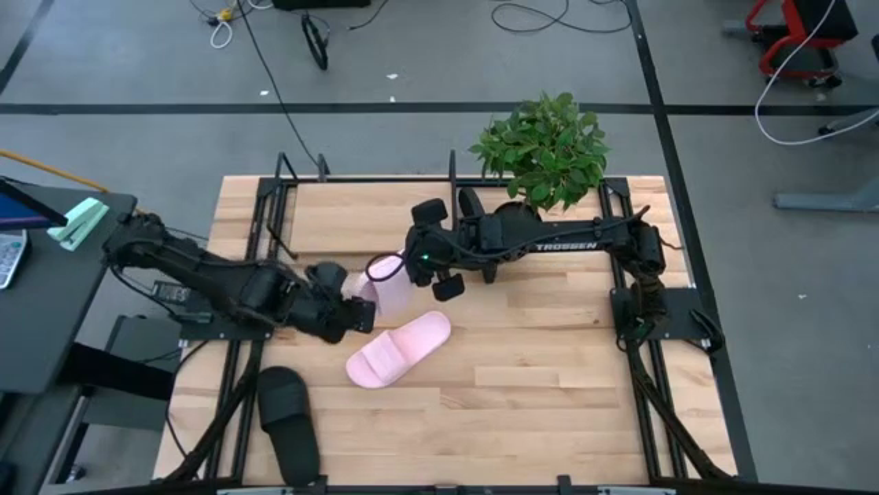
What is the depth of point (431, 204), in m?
0.805
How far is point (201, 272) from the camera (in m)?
0.638
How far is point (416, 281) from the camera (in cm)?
78.0
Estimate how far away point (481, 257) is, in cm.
66.9
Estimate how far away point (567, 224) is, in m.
0.671
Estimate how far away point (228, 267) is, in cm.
64.5
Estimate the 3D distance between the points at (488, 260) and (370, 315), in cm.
22.3
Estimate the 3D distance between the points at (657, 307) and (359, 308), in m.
0.598
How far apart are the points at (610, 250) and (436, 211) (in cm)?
31.1
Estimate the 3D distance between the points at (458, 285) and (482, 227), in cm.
19.3
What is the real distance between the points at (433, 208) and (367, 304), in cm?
21.2
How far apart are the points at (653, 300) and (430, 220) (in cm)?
48.0
